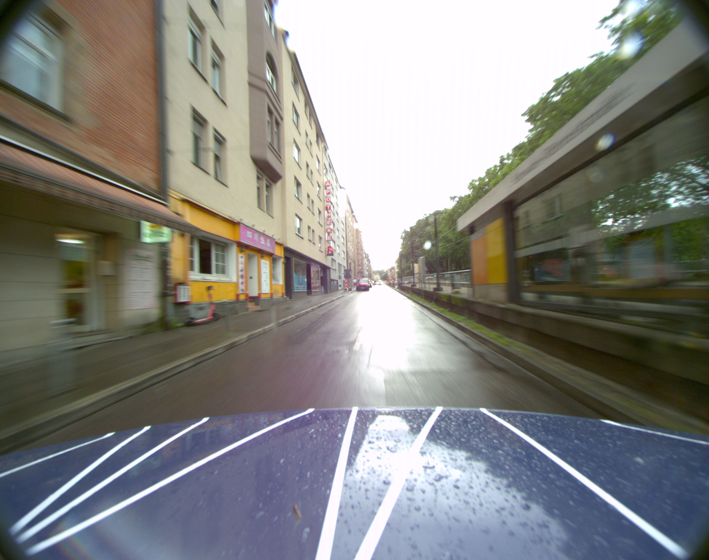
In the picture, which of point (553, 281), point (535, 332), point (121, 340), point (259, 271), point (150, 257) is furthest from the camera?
point (259, 271)

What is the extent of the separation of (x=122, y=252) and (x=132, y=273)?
1.75 feet

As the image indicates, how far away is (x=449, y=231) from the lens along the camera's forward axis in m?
42.5

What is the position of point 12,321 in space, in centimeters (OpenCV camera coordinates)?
(-562, 64, 407)

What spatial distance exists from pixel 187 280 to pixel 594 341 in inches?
379

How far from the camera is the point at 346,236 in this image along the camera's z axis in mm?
48442

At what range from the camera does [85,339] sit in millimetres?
5623

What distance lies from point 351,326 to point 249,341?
4.15m

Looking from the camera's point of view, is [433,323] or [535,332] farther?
[433,323]

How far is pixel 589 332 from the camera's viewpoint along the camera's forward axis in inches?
153

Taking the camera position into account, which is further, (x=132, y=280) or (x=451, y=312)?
(x=451, y=312)

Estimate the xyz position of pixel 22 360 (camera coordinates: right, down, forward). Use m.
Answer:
(-5.56, 1.29, 4.15)

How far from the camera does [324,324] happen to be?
9607mm

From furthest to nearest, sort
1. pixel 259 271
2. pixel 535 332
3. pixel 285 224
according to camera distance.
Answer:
pixel 285 224
pixel 259 271
pixel 535 332

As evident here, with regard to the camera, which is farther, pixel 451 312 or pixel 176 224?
pixel 451 312

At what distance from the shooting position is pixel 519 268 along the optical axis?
5.38 m

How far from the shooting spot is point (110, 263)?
18.9ft

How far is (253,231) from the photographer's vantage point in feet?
40.0

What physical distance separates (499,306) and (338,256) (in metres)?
32.6

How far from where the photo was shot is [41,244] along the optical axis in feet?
14.6

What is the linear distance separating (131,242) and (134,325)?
2034mm

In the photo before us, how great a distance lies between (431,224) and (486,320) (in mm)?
74918

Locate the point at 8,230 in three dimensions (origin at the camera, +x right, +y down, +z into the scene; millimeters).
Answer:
(-5671, -854, 4065)
